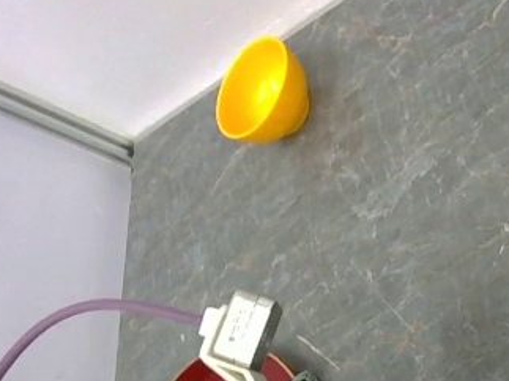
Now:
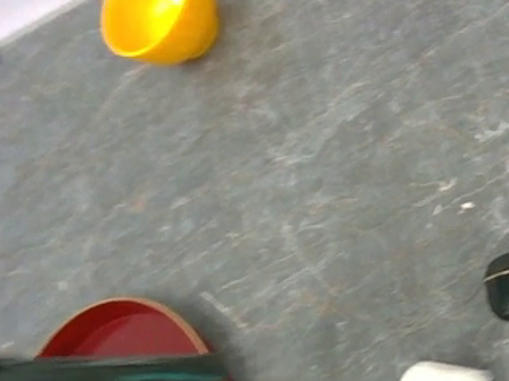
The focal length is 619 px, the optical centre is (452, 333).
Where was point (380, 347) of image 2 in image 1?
[454, 376]
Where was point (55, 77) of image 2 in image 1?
[179, 161]
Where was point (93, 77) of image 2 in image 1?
[208, 158]
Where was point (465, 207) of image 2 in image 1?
out of view
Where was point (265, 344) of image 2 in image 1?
[353, 378]
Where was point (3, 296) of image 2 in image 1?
[136, 349]
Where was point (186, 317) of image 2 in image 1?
[285, 359]
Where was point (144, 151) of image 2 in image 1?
[249, 217]
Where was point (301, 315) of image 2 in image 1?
[384, 351]
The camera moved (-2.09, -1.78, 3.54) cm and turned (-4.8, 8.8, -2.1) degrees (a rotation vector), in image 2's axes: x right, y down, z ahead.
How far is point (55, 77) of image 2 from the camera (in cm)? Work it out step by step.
In image 1: (179, 161)
Lens distortion: too large to triangulate
Depth by eye ~ 68.5 cm
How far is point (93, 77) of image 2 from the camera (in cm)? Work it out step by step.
In image 1: (208, 158)
Lens distortion: small
With the camera's turn undone = (208, 158) rotated by (4.8, -8.8, 2.1) degrees = (89, 72)
Shift in y = 72 - 77 = -5 px, too small to triangulate
Depth by eye ~ 65.3 cm
